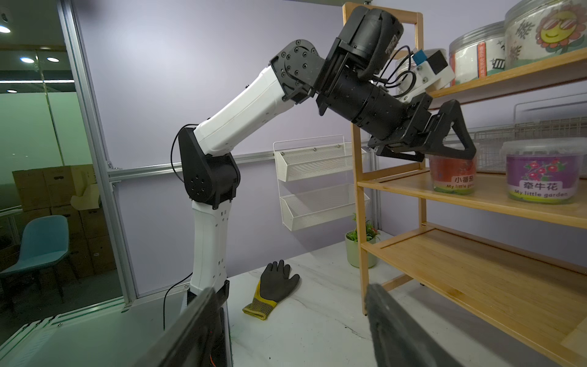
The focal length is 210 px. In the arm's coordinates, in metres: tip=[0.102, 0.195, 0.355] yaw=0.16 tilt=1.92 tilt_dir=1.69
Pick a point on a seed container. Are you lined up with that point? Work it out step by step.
Seed container: at (455, 177)
Going straight down, the gripper lands: below the picture
Offset right in the picture ~ 0.250 m
Offset up in the picture ~ 0.222 m
Picture right, in the arm's axes = (cos(yaw), sin(yaw)) = (cos(0.16), sin(0.16)) = (0.987, 0.159)
Picture up, in the arm's axes = (-sin(yaw), cos(yaw)) = (-0.159, 0.987)
Move = offset right * picture right + offset up * picture up = 0.250 * (0.987, 0.159) + 0.222 * (-0.159, 0.987) = (0.211, 0.259) m
Target = tip + move = (0.102, 0.195) + (0.211, 0.259) = (0.313, 0.454) m
Length of the move = sqrt(0.211**2 + 0.259**2) = 0.334 m
Lined up (within 0.02 m)? 0.334 >= 0.02, so no
